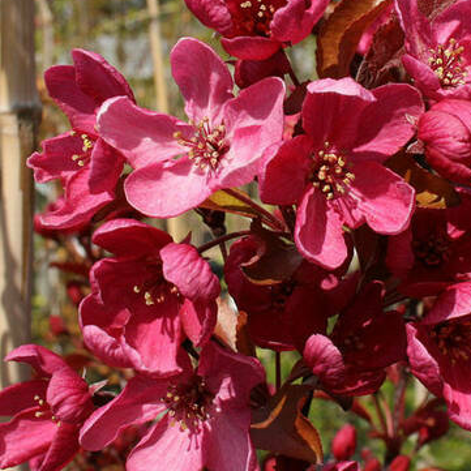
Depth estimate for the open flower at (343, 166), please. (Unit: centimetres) about 28.7 cm
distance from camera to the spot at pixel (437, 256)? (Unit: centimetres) about 29.6 cm
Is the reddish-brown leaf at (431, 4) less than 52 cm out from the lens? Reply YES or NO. YES
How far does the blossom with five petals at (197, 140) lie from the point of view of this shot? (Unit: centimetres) about 29.2 cm
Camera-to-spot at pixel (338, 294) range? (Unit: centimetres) about 29.0 cm
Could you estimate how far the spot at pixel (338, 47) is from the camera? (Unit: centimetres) about 29.1 cm
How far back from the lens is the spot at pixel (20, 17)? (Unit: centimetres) about 32.3 cm
